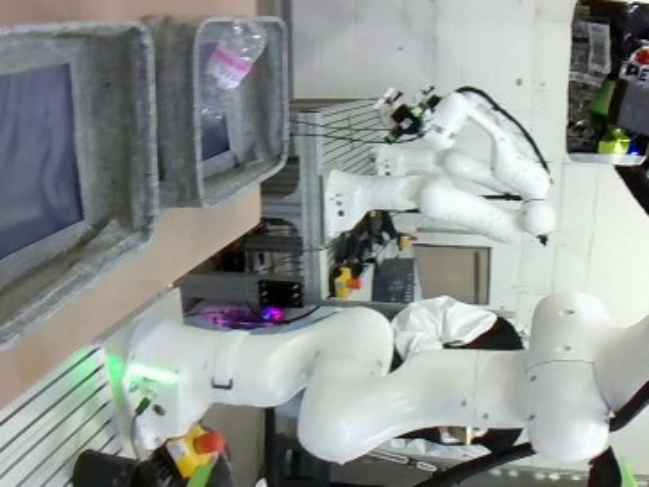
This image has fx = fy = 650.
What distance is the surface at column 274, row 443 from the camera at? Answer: 361.0 cm
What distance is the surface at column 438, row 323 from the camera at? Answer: 189.1 cm
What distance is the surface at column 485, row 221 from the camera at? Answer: 194.5 cm
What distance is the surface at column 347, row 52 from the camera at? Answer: 338.4 cm
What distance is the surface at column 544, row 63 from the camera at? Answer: 309.8 cm
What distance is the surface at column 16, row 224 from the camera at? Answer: 53.3 cm
